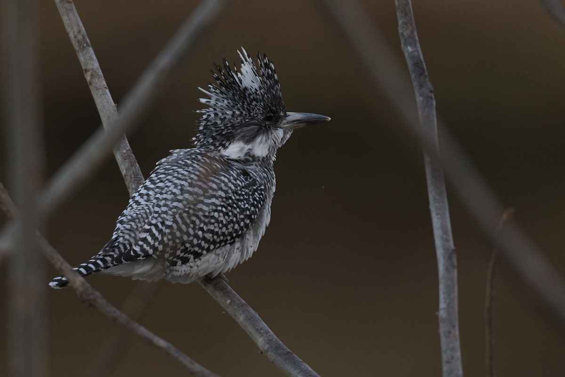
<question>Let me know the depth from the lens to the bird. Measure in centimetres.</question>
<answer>79.8</answer>
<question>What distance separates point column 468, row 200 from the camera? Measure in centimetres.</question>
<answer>38.3</answer>
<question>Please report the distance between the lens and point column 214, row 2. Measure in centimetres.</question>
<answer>39.2</answer>
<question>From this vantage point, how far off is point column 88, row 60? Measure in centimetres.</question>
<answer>82.2</answer>
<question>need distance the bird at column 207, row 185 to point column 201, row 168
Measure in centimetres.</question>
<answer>2.7</answer>
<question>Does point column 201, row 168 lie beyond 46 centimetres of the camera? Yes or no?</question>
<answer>Yes.</answer>
